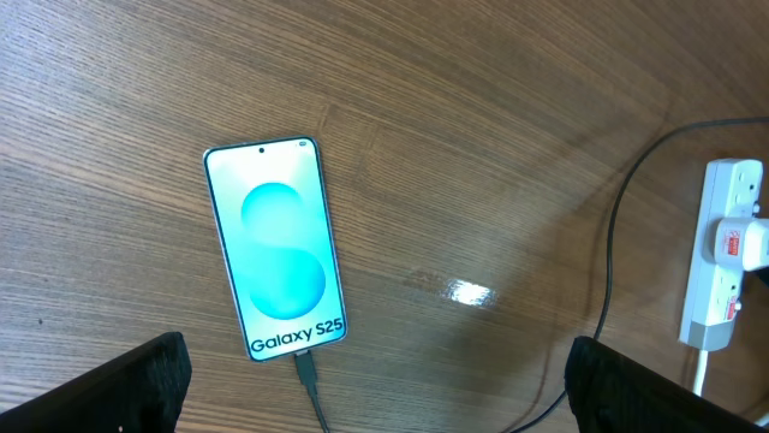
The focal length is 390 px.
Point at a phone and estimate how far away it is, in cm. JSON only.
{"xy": [266, 175], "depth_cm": 24.7}
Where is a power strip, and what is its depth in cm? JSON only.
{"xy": [733, 175], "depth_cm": 38.0}
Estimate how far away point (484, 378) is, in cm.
34.5
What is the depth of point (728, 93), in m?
0.397
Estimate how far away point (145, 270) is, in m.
0.239
